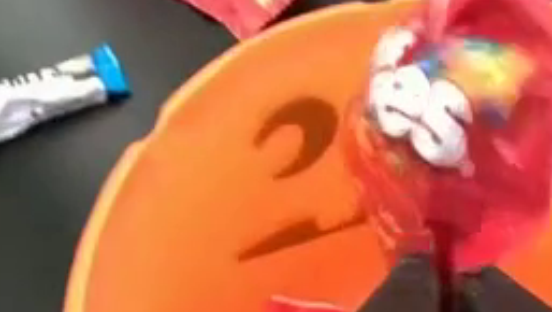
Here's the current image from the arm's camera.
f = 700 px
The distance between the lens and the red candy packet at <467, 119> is 0.10 m.
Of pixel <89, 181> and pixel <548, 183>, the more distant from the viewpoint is pixel <89, 181>.
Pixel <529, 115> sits 0.10 m from the camera.
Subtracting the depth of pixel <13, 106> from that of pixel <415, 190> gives -0.27 m.
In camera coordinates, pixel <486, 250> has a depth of 0.10 m.
